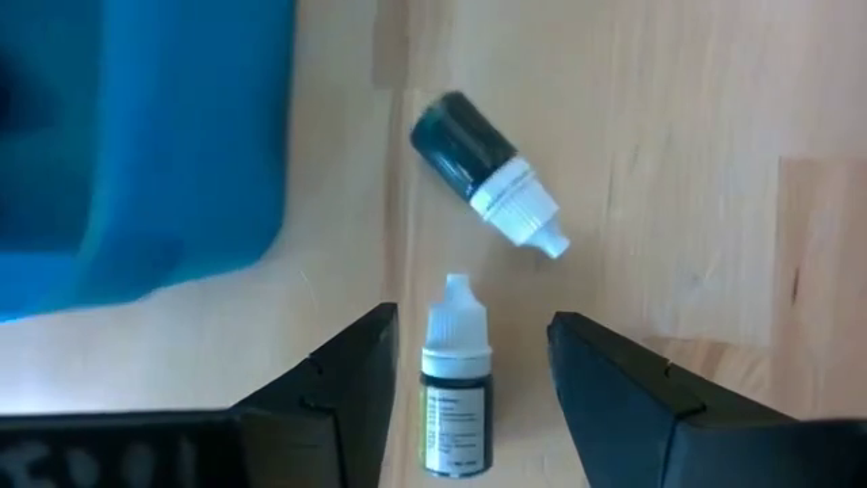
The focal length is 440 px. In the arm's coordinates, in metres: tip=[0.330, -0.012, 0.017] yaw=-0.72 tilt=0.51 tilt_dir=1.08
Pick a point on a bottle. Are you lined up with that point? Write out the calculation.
Bottle: at (468, 151)
Going straight down, the gripper lands at: (478, 324)
Offset right in the image ~ -0.002 m
Offset up in the image ~ 0.045 m
Image right, in the arm's axes = (cos(yaw), sin(yaw)) = (cos(-0.72), sin(-0.72)) = (0.752, -0.659)
Image up, in the arm's axes = (-sin(yaw), cos(yaw)) = (0.659, 0.752)
Move = offset right * image right + offset up * image up = -0.002 * (0.752, -0.659) + 0.045 * (0.659, 0.752) = (0.028, 0.035) m
Target = tip + move = (0.330, -0.012) + (0.028, 0.035) = (0.358, 0.023) m
Distance to move = sqrt(0.028**2 + 0.035**2) = 0.045 m
Lined up (within 0.02 m)? 0.045 >= 0.02, so no
